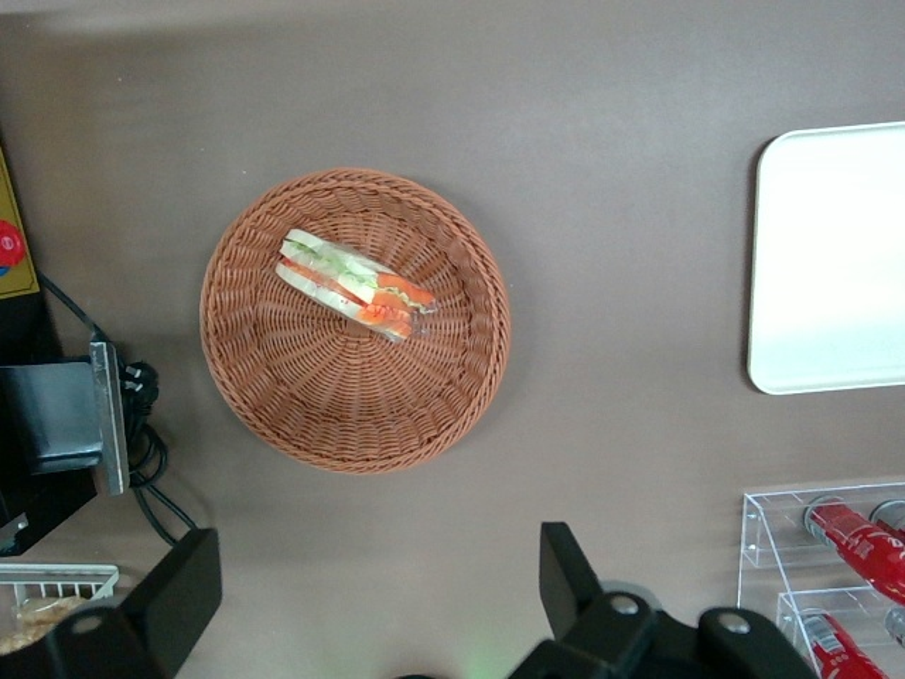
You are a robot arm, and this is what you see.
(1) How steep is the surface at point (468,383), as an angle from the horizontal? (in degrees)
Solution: 56
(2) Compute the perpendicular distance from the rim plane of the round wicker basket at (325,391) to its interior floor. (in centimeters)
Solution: 4.4
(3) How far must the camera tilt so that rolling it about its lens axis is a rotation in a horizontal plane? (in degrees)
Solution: 14
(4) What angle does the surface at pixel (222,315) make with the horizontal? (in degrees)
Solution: 59
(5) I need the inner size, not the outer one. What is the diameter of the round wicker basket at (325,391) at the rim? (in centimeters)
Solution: 27.4
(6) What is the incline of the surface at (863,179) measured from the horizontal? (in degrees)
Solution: 0
